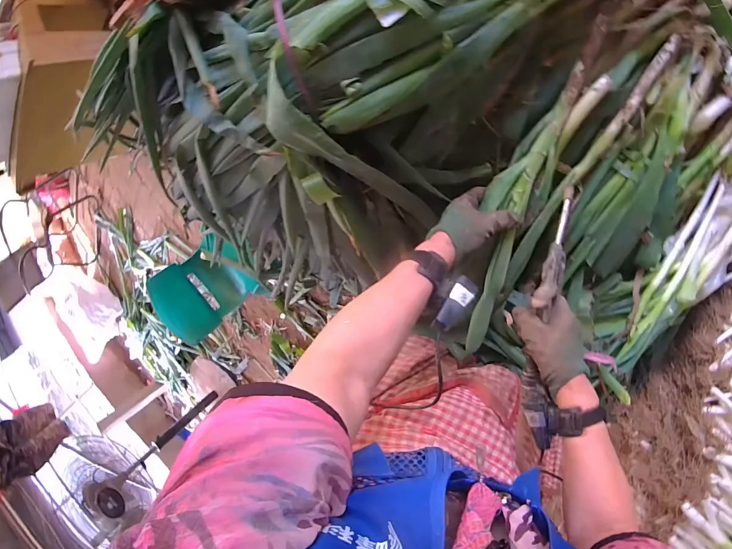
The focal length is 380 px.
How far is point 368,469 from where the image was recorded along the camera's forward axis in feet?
1.033

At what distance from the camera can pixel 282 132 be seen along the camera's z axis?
1.336 ft

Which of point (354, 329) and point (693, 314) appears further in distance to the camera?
point (693, 314)

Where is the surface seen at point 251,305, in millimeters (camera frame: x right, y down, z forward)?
(-499, 135, 1600)

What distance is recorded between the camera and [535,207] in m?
0.511

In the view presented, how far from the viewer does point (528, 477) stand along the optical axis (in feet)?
1.047

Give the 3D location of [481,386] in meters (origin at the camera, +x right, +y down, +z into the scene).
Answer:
(0.177, 0.180, 0.569)

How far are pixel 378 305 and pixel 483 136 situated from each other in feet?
1.052

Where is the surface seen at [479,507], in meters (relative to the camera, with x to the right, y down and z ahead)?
(0.057, 0.136, 0.183)

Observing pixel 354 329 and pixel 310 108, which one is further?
pixel 310 108

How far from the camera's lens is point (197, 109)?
434 mm

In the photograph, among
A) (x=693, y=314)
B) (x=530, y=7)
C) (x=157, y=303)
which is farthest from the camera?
(x=157, y=303)

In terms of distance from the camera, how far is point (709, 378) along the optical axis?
2.108ft

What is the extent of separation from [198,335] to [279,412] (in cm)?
101.5

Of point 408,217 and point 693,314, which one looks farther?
point 693,314

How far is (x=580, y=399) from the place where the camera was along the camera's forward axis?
1.229 ft

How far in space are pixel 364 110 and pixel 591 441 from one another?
0.457 m

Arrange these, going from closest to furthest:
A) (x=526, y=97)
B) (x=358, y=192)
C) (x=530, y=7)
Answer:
(x=530, y=7) < (x=526, y=97) < (x=358, y=192)

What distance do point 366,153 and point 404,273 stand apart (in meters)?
0.176

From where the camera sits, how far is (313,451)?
0.683 ft

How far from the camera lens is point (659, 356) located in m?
0.868

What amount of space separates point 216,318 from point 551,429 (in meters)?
1.059

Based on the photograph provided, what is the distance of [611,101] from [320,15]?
0.430m
